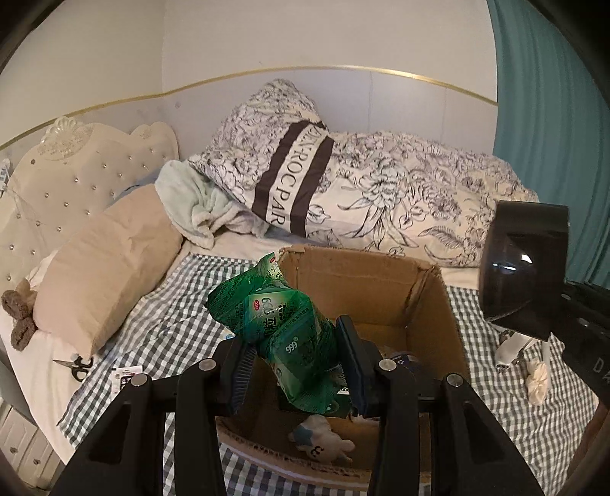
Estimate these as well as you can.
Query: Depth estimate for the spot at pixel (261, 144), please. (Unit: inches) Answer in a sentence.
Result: The distance from the camera to the spot at pixel (261, 144) is 21.9 in.
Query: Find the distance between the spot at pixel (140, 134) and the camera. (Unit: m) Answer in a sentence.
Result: The z-distance from the camera to the spot at pixel (140, 134) is 1.030 m.
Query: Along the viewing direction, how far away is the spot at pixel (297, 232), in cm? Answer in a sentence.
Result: In camera coordinates, the spot at pixel (297, 232) has a depth of 54.1 cm.
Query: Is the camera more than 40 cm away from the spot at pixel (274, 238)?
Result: Yes
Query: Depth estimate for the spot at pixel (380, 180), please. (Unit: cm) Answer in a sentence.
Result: Seen from the camera, the spot at pixel (380, 180) lies at a depth of 50.7 cm.
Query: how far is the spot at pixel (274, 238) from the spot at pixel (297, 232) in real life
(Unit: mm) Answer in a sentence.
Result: From the spot at pixel (297, 232) to the spot at pixel (274, 238) it is 124 mm.
